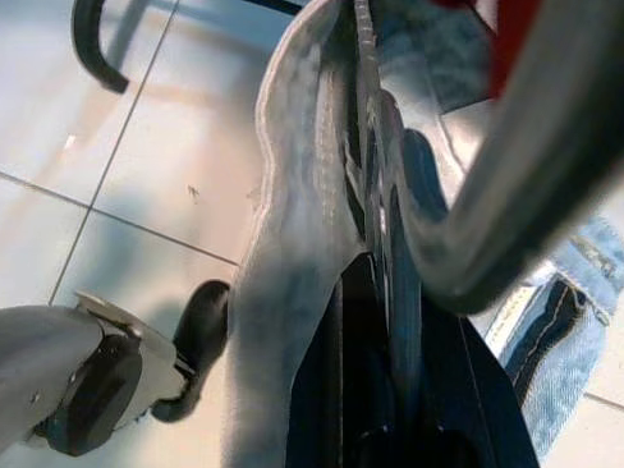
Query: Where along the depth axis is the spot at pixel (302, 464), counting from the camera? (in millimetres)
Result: 64
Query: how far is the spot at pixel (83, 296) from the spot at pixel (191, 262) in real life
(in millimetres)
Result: 294
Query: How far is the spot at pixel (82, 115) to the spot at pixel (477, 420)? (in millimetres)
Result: 775
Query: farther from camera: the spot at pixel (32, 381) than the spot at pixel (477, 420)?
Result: Yes.
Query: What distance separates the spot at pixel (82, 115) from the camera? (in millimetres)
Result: 731
